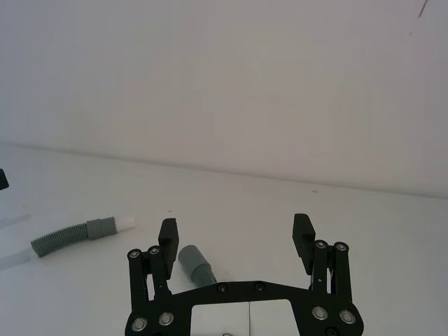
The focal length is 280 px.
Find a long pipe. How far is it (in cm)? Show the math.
Location: (197, 264)
Endpoints: (186, 274), (207, 260)
Span in the image = sqrt((207 - 186)^2 + (274 - 260)^2) = 25 px
True span: about 3.0 cm
Depth = focal length * true span / span in the image = 280 * 3.0 / 25 = 33.6 cm
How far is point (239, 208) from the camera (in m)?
0.47
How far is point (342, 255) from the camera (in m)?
0.14
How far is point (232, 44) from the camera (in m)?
0.48
